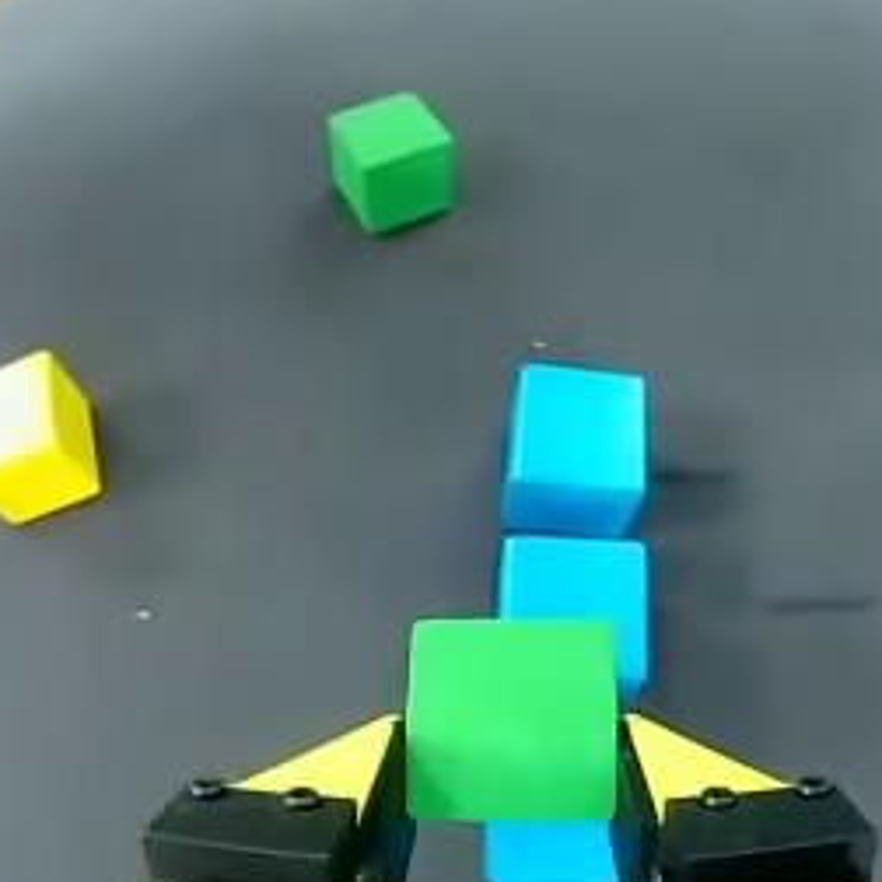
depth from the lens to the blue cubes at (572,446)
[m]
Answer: 0.163 m.
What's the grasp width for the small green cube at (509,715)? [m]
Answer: 0.029 m.
